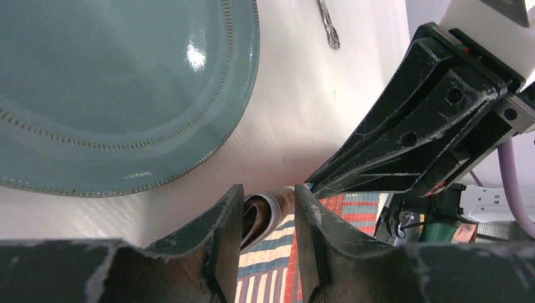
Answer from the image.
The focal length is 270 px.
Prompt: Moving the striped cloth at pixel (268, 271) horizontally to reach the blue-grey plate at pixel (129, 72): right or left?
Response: left

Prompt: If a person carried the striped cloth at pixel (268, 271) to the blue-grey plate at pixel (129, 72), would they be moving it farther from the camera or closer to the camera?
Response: closer

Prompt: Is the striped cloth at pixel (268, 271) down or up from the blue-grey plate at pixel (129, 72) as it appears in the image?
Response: down

